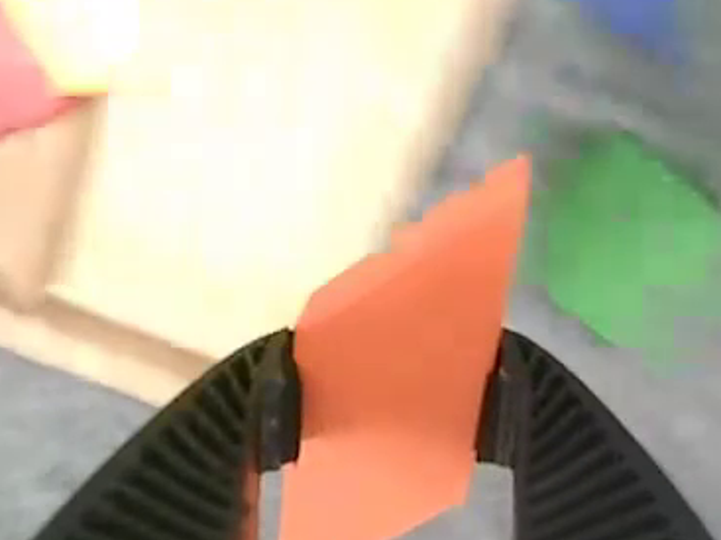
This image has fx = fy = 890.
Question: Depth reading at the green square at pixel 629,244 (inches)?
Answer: Approximately 7.1 inches

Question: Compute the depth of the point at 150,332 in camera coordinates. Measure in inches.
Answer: Approximately 8.0 inches

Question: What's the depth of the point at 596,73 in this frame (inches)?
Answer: Approximately 6.7 inches

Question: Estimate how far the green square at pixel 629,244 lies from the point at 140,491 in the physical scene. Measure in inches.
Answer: Approximately 4.6 inches

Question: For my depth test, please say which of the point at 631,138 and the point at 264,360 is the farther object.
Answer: The point at 631,138

